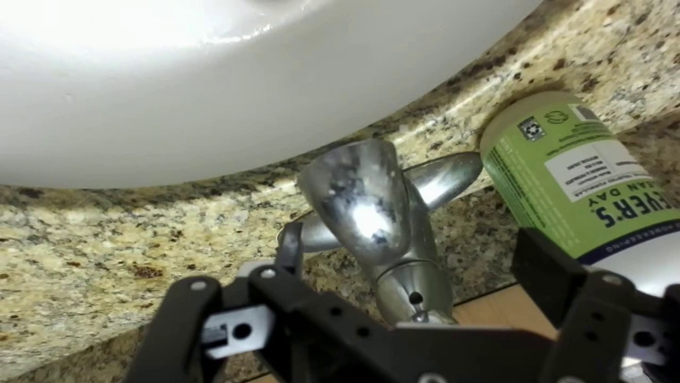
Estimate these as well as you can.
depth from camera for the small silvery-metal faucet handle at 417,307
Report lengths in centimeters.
about 22.3cm
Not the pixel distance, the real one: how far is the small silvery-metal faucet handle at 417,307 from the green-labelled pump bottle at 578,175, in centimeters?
about 10.9cm
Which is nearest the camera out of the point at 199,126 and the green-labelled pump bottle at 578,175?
the green-labelled pump bottle at 578,175
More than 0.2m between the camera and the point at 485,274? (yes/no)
yes
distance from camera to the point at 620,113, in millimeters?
about 277mm
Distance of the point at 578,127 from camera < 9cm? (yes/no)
no
